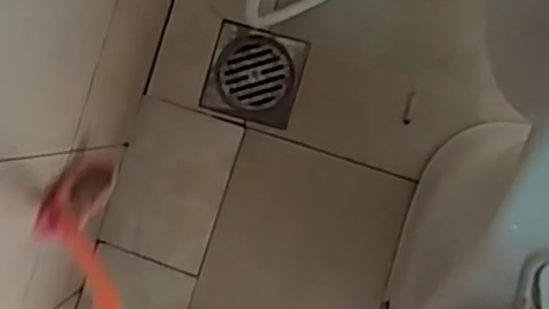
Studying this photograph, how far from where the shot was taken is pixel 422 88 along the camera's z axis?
0.851m

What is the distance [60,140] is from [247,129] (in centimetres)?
30.1

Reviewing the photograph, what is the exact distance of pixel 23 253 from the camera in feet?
2.038

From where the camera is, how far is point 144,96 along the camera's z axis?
2.850 ft

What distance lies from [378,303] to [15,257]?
0.446 m

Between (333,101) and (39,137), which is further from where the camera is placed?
(333,101)

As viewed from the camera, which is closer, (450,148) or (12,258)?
(12,258)

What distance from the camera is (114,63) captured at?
2.316ft

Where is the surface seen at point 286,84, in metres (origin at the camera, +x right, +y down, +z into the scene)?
(0.015, -0.089, 0.868)

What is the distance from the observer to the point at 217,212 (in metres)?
0.878

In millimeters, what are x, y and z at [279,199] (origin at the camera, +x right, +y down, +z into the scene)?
(6, 56, 878)

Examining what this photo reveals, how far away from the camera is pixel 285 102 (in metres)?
0.870

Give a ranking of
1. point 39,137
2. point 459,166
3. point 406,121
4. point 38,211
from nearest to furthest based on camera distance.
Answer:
point 39,137
point 38,211
point 459,166
point 406,121

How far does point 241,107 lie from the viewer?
0.870 m

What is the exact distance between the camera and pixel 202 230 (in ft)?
2.884

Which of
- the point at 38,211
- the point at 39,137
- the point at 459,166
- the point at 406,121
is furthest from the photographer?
the point at 406,121

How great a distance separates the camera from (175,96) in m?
0.871

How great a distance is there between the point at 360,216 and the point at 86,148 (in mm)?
355

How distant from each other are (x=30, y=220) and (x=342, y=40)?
1.458ft

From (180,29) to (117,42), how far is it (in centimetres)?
18.4

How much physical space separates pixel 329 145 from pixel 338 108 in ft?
0.155

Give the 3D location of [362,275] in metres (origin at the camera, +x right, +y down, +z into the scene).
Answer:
(0.105, 0.146, 0.867)

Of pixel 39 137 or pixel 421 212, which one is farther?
pixel 421 212
